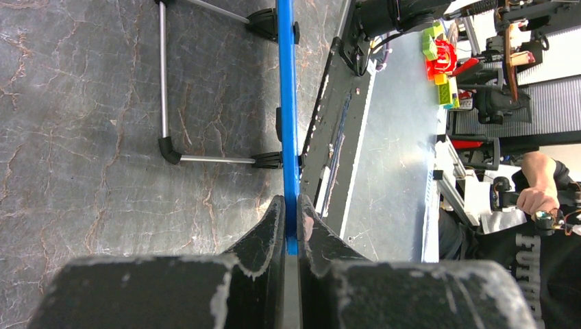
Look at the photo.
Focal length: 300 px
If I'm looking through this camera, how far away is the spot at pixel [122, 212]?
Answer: Somewhere near 23 centimetres.
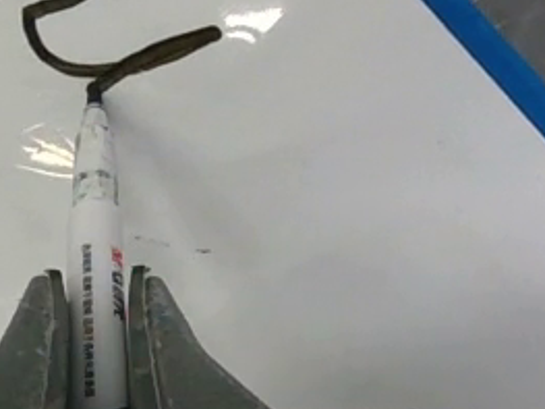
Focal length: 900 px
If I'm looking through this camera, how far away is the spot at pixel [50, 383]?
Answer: Somewhere near 9 centimetres.
